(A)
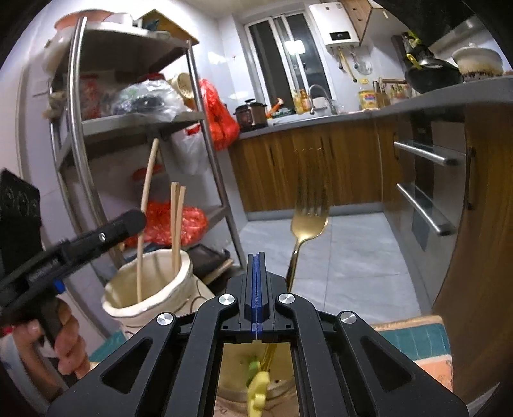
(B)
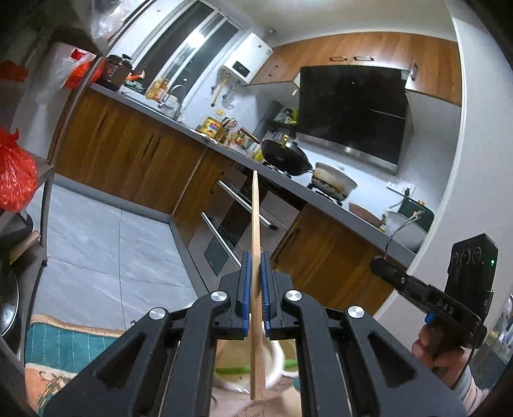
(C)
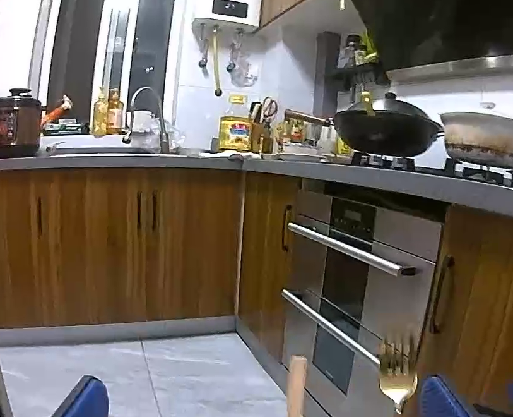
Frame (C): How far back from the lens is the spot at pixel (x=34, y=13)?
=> Roughly 153.3 centimetres
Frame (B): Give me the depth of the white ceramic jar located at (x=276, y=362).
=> Roughly 10.9 centimetres
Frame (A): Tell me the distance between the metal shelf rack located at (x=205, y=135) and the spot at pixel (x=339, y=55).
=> Roughly 165.3 centimetres
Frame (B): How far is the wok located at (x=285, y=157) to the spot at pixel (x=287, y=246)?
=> Roughly 61.9 centimetres
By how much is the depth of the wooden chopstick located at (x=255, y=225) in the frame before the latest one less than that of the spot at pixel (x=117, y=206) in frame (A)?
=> 55.4 centimetres
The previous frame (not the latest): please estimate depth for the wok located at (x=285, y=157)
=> Roughly 112.4 centimetres
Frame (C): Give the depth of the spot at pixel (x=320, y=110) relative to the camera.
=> Roughly 197.5 centimetres
